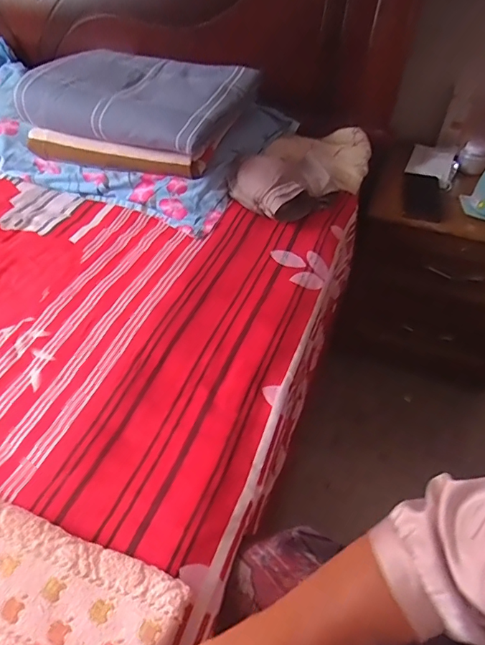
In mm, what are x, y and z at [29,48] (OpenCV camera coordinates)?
(-560, -720, 1237)

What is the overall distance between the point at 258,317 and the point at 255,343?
5.7 centimetres

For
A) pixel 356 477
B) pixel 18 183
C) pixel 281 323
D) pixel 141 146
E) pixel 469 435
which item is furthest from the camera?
pixel 469 435

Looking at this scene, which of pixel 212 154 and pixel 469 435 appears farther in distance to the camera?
pixel 469 435

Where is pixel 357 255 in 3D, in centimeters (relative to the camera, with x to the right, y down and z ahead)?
(25.9, -15.1, 105.9)

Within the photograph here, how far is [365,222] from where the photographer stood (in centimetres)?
98.9

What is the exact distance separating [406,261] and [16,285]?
2.530 ft

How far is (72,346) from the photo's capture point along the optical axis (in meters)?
0.631

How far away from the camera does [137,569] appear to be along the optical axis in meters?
0.420

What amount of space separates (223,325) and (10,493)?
310mm

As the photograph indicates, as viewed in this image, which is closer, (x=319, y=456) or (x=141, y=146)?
(x=141, y=146)

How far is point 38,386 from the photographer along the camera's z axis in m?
0.580

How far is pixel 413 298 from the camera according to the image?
109.3 centimetres

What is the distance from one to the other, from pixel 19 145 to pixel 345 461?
0.949 meters

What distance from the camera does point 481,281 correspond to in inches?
39.68

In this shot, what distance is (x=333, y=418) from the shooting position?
1.071m

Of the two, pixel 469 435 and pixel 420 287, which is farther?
pixel 469 435

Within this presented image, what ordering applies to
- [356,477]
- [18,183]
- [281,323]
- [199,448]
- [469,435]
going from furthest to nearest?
[469,435] → [356,477] → [18,183] → [281,323] → [199,448]

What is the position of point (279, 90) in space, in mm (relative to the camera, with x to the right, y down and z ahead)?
(93, -584, 1186)

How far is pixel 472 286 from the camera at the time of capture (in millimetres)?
1025

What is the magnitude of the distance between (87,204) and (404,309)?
74.6 centimetres

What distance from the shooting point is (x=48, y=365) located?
605mm

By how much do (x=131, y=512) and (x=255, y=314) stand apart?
312 mm
